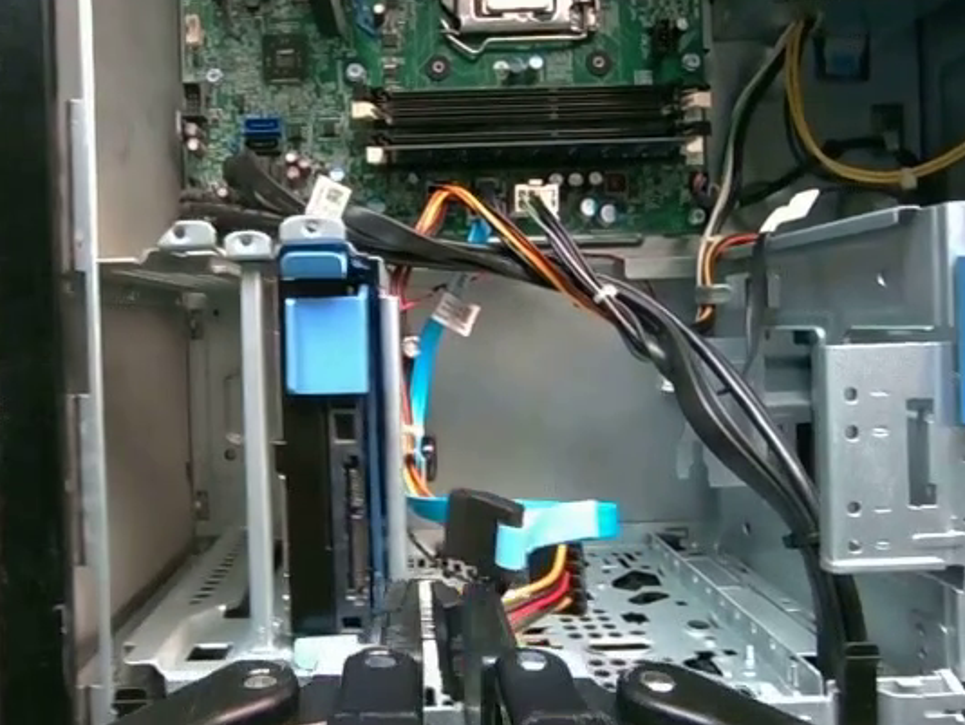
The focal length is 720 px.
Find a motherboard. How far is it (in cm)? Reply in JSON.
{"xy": [396, 44], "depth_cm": 33.2}
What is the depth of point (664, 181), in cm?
33.3
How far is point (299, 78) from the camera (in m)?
0.33
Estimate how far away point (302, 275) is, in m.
0.19
